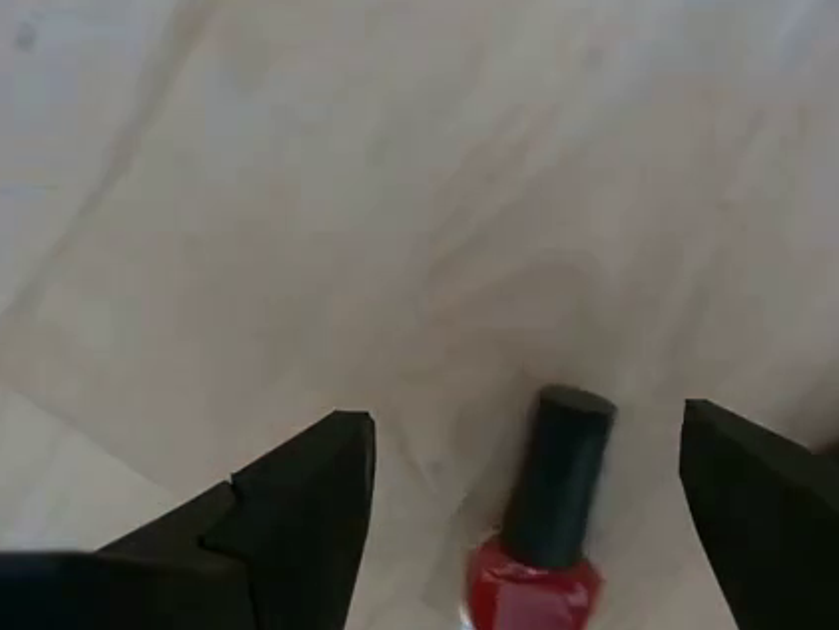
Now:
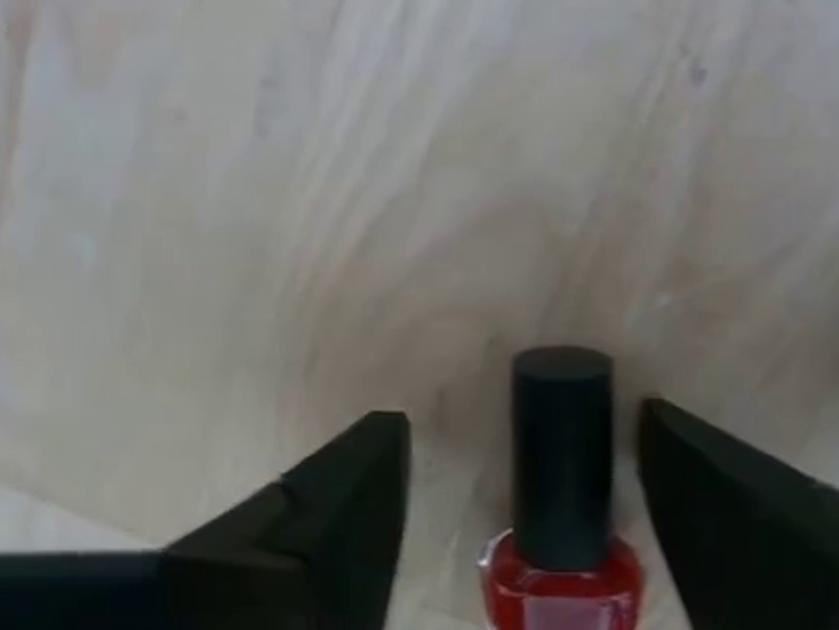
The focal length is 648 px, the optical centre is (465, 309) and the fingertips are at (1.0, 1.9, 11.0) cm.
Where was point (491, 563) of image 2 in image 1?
[479, 551]
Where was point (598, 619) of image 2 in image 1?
[559, 611]
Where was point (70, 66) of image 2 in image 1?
[222, 67]
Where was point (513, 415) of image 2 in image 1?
[526, 437]
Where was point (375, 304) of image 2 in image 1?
[428, 323]
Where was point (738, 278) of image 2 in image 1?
[715, 364]
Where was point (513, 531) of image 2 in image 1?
[500, 532]
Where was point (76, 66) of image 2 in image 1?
[228, 69]
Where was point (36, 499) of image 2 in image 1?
[68, 427]
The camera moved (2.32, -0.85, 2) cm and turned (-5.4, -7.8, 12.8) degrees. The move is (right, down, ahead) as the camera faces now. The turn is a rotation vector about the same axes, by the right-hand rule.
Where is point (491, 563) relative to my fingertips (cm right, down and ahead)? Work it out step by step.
Same point in image 1: (479, 551)
Lens distortion: small
Without the rotation = (479, 551) rotated by (5.4, 7.8, -12.8) degrees = (612, 469)
Disparity in x = 612 − 491 = 121 px
Pixels from centre = 612 − 465 = 147 px
Depth = (focal length × move right − pixels from centre × move ahead) / disparity = (648 × 2.32 − 147 × 2) / 121 = (1503.36 − 294) / 121 = 1209.36 / 121 = 10.0 cm
Right of the camera = (x − centre x) × depth / focal length = (491 − 465) × 10.0 / 648 = 0.4 cm
Down from the camera = (y − centre y) × depth / focal length = (563 − 309) × 10.0 / 648 = 3.9 cm
From the fingertips = (right, down, depth) − fingertips = (0.4, 3.9, 10.0) − (1.0, 1.9, 11.0) = (-0.6, 2.0, -1.0) cm
Between the fingers? maybe
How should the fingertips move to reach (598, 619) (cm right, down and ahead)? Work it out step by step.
Same point in image 1: (559, 611)
Lens distortion: small
Without the rotation = (559, 611) rotated by (5.4, 7.8, -12.8) degrees = (704, 512)
Disparity in y = 512 − 619 = -107 px
Pixels from centre = 512 − 309 = 203 px
Depth = (focal length × move down − pixels from centre × move ahead) / disparity = (648 × (-0.85) − 203 × 2) / (-107) = (-550.8 − 406) / (-107) = -956.8 / (-107) = 8.9 cm
Right of the camera = (x − centre x) × depth / focal length = (598 − 465) × 8.9 / 648 = 1.8 cm
Down from the camera = (y − centre y) × depth / focal length = (619 − 309) × 8.9 / 648 = 4.3 cm
From the fingertips = (right, down, depth) − fingertips = (1.8, 4.3, 8.9) − (1.0, 1.9, 11.0) = (0.8, 2.4, -2.1) cm
Between the fingers? maybe
